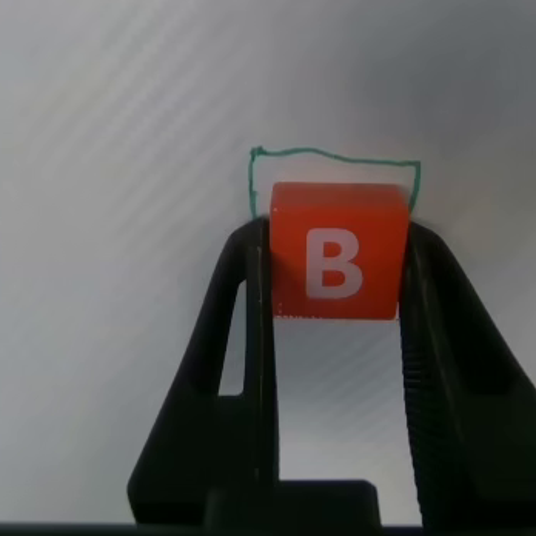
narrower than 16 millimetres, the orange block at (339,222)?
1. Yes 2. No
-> 2
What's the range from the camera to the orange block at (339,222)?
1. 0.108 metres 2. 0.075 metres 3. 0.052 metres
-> 1
